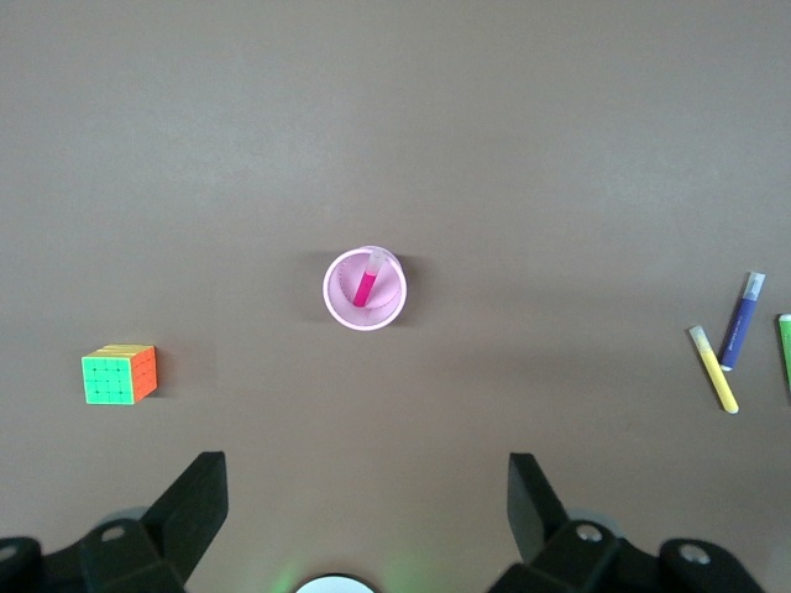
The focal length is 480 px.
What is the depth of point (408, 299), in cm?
62.1
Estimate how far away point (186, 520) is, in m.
0.12
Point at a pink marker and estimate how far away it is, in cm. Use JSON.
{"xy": [377, 256], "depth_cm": 50.4}
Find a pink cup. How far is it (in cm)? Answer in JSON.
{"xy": [350, 277], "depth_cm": 61.1}
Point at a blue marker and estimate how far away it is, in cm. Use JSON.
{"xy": [737, 332], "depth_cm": 61.6}
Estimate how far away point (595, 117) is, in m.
0.58
